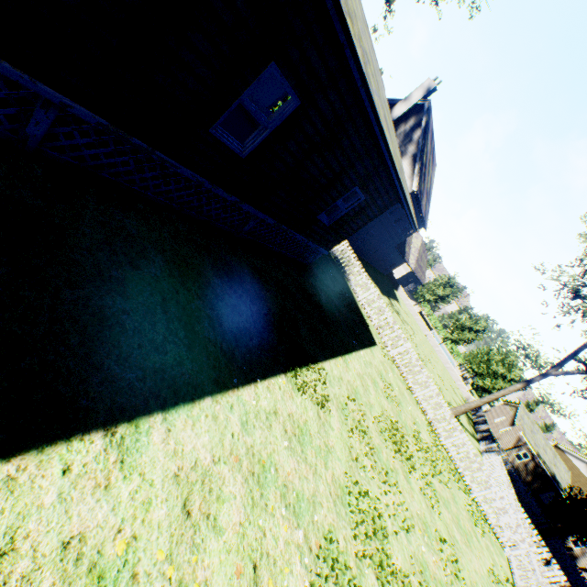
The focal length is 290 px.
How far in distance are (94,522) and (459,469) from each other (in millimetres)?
16686

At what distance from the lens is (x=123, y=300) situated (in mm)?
4340

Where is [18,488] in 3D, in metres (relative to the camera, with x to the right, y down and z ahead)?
(-2.32, 1.65, 2.48)

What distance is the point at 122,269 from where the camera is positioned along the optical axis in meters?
4.64

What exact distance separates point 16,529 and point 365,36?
10.5 metres

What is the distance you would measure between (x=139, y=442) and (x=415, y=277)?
57720 mm

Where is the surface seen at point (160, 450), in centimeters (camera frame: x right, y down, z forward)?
(-162, 193, 359)

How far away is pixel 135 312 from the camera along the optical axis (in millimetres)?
4395

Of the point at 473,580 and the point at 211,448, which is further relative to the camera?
the point at 473,580

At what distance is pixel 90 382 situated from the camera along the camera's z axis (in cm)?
338

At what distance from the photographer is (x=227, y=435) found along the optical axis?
452cm

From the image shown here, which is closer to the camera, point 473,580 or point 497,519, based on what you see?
point 473,580

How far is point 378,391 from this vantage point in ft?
37.8

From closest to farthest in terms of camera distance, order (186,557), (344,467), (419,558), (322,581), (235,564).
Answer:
(186,557) → (235,564) → (322,581) → (344,467) → (419,558)

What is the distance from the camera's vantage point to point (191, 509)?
11.5 feet

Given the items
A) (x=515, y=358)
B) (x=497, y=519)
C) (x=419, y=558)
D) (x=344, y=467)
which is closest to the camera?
(x=344, y=467)

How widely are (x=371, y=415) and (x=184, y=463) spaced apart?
730cm

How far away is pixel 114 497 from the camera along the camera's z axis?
2973 mm

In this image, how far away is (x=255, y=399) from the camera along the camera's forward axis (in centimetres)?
549

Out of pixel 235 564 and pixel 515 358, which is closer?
pixel 235 564

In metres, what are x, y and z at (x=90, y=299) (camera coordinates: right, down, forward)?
(-2.72, 0.08, 3.93)

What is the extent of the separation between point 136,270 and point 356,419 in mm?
7017

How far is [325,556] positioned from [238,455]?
2.28 meters
